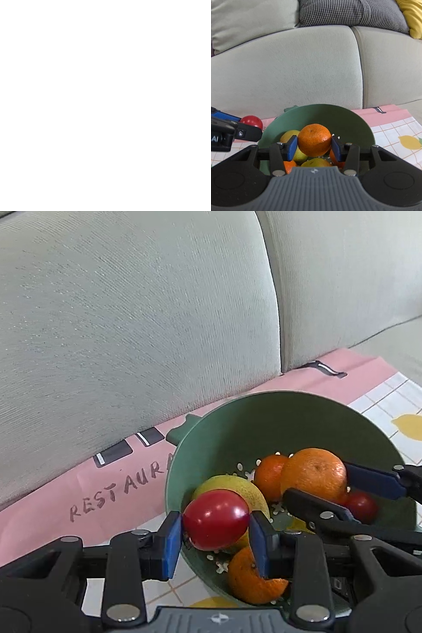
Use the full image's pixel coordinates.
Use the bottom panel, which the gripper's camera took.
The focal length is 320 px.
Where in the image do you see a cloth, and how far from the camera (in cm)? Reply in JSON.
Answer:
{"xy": [53, 495], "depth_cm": 31.8}

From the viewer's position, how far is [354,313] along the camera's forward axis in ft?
1.658

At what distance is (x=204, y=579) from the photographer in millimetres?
181

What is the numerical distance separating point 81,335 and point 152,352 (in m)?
0.084

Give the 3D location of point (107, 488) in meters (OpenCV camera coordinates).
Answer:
(-0.108, 0.068, 0.318)

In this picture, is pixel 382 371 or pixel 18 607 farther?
pixel 382 371

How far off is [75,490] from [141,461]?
7.9cm

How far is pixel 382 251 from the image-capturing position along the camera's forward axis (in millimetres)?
488

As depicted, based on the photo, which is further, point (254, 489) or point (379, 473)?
point (254, 489)

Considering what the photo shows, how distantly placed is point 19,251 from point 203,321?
0.757 feet

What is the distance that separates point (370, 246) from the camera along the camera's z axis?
46.9 cm

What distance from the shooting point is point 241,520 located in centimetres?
13.9

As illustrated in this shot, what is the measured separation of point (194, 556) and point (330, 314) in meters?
0.428

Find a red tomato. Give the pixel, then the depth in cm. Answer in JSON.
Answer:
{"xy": [215, 520], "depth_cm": 13.6}

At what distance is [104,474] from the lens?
32.8 centimetres

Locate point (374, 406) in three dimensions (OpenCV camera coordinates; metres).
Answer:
(0.215, -0.023, 0.387)

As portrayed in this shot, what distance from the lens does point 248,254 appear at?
378mm

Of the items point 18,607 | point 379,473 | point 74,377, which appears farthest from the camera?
point 74,377

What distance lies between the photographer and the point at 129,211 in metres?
0.300
